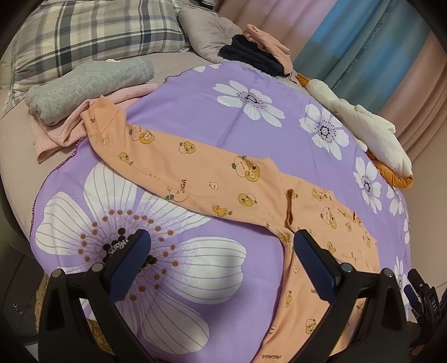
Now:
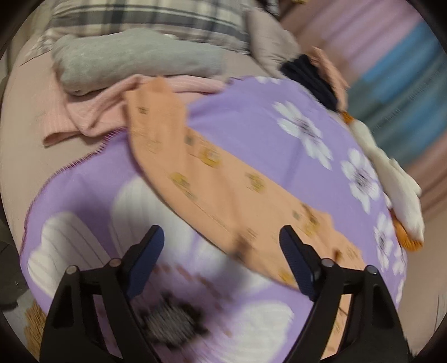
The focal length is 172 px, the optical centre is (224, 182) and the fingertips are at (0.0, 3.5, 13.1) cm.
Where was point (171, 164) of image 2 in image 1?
[118, 149]
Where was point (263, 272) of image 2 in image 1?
[198, 210]
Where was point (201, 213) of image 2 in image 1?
[140, 173]
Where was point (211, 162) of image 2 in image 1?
[147, 141]
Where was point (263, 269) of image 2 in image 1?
[198, 207]
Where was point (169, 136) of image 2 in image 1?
[115, 132]
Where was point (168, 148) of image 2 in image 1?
[115, 139]
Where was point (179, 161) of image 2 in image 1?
[124, 146]
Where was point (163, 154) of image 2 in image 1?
[112, 144]
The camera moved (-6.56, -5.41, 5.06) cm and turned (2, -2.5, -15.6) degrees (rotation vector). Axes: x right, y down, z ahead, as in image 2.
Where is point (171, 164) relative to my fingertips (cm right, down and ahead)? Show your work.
In image 1: (118, 149)
Lens distortion: too large to triangulate
Depth by eye ≈ 14.5 cm
Right of the camera ≈ -4.6 cm
Down from the camera ≈ -1.6 cm
From the fingertips = (right, down, depth) - fingertips = (-4.6, -1.6, 14.5) - (0.0, 3.5, 13.1) = (-4.6, -5.1, 1.4) cm
Between the fingers? no
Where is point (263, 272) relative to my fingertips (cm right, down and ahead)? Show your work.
In image 1: (198, 210)
Lens distortion: too large to triangulate
Depth by eye ≈ 14.2 cm
Right of the camera ≈ 3.7 cm
Down from the camera ≈ 8.5 cm
From the fingertips = (right, down, depth) - fingertips = (3.7, 8.5, 14.2) - (0.0, 3.5, 13.1) = (3.7, 5.0, 1.1) cm
Between the fingers? no
